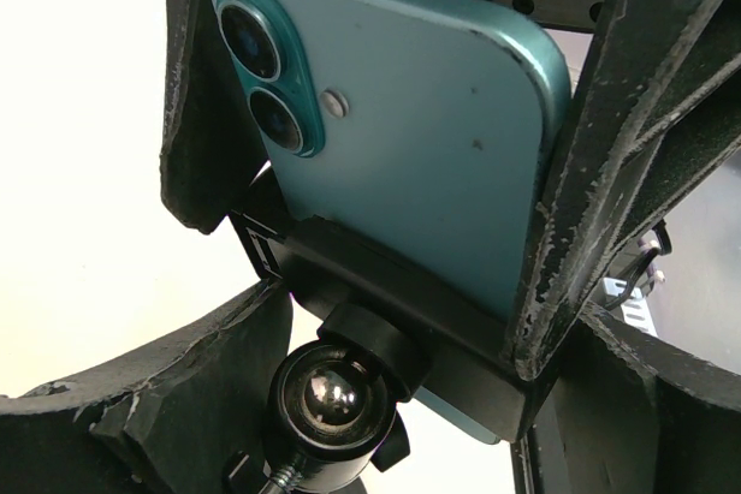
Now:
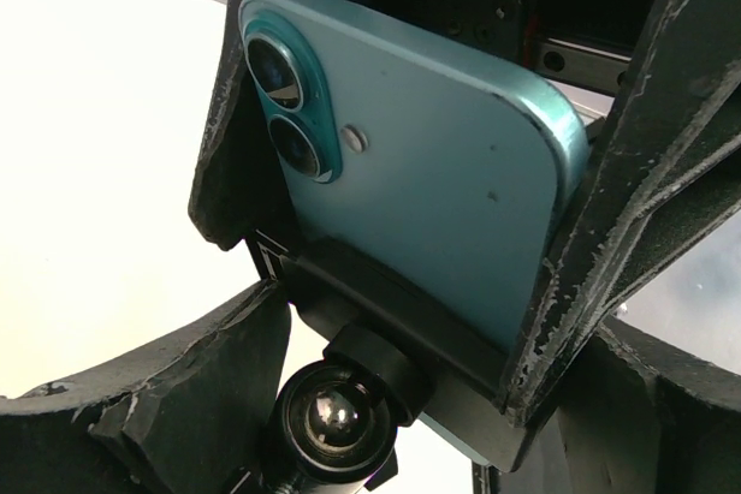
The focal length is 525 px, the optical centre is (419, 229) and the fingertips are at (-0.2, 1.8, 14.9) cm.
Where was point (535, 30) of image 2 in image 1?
out of view
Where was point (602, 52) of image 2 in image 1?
out of view
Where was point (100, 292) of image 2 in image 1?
[127, 296]
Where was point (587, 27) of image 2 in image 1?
out of view
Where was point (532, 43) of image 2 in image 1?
out of view
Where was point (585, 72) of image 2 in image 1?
[555, 11]
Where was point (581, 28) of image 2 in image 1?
out of view
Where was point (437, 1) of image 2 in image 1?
out of view
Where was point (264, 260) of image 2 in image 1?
[255, 248]
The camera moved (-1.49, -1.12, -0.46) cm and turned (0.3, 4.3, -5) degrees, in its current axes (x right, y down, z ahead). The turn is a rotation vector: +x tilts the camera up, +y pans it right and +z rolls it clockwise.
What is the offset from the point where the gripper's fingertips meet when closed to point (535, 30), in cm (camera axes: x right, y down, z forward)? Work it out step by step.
In image 1: out of view, so can't triangulate
Estimated depth ~ 13.8 cm
Right of the camera = (x - centre x) * depth / focal length = (535 - 419) * 13.8 / 525 = 3.0 cm
Down from the camera = (y - centre y) * depth / focal length = (30 - 229) * 13.8 / 525 = -5.2 cm
From the fingertips = (right, down, depth) - fingertips = (3.0, -5.2, 13.8) - (-0.2, 1.8, 14.9) = (3.2, -7.0, -1.1) cm
Would the fingertips close on that exact spot? no
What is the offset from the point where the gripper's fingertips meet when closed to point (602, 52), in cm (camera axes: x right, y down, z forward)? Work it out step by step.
In image 1: out of view, so can't triangulate
Estimated depth ~ 13.4 cm
Right of the camera = (x - centre x) * depth / focal length = (602 - 419) * 13.4 / 525 = 4.7 cm
Down from the camera = (y - centre y) * depth / focal length = (52 - 229) * 13.4 / 525 = -4.5 cm
From the fingertips = (right, down, depth) - fingertips = (4.7, -4.5, 13.4) - (-0.2, 1.8, 14.9) = (4.9, -6.3, -1.5) cm
Would the fingertips close on that exact spot? no
